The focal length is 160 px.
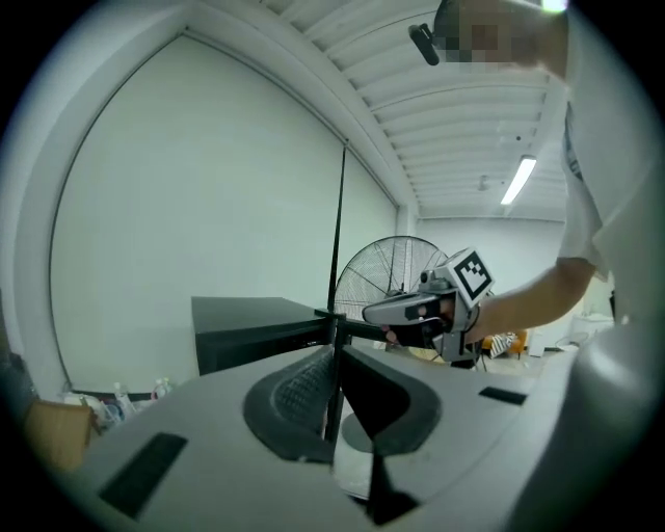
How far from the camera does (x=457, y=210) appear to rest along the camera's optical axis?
8.856 feet

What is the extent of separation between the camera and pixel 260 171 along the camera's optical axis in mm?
818

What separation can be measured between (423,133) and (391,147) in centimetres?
43.7

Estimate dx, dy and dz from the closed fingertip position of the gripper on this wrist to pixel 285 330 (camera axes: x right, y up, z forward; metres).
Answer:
(-0.128, -0.111, 0.255)

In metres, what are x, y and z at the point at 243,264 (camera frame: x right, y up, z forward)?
(-0.496, 0.005, 0.797)

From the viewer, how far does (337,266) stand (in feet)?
4.519

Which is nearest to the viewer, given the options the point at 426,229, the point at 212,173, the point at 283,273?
the point at 212,173

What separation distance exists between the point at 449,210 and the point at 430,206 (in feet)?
1.356

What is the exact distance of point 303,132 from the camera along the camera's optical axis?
1.024 metres

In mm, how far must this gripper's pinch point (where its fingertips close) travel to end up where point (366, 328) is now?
338

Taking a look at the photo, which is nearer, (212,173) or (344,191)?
(212,173)

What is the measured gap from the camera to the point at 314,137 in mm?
1110

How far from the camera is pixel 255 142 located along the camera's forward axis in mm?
758

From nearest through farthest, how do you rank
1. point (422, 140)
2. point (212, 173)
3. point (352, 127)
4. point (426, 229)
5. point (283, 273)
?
1. point (212, 173)
2. point (283, 273)
3. point (352, 127)
4. point (422, 140)
5. point (426, 229)

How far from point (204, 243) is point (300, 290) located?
2.237 ft

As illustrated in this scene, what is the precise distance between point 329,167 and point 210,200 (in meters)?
1.028

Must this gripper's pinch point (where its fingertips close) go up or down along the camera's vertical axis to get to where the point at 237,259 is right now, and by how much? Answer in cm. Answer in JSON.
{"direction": "up", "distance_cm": 8.6}

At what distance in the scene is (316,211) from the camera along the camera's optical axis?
1191 mm

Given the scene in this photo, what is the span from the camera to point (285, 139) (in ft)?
2.991

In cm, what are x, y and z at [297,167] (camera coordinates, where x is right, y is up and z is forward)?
(-26.1, 71.1, 102.0)

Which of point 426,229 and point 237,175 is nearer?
point 237,175

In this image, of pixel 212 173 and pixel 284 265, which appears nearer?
pixel 212 173

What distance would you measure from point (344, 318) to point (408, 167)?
252.4 centimetres

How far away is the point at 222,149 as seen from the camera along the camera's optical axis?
0.628 meters

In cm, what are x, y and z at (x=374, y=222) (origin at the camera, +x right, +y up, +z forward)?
(53.1, 55.0, 195.6)

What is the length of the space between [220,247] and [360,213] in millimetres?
1391

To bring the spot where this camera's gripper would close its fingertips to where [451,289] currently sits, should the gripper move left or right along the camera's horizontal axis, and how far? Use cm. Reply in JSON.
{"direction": "right", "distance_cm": 14.8}
